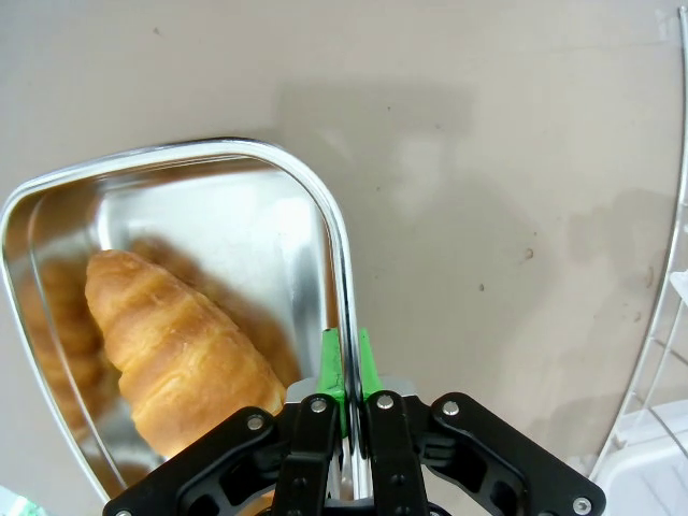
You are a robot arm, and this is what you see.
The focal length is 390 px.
Input: Which is closer to the camera if you compare the spot at [646, 409] and the spot at [562, 76]?
Output: The spot at [562, 76].
Input: Which is closer to the camera if you compare the spot at [450, 325] and the spot at [450, 416]?
Output: The spot at [450, 416].
Input: Camera-to-spot at [194, 248] range? Roughly is fine.
Output: About 163 mm.
Input: the depth at the spot at [648, 254]? Roughly is fine.
Output: About 158 mm.
Input: From the camera, how far is the spot at [496, 125]? Roughly is fine.
Output: About 146 mm.
Input: Estimate how far the spot at [496, 125] lies from the spot at [194, 248] in the physical scene. Roughly is fine.
Output: About 139 mm.
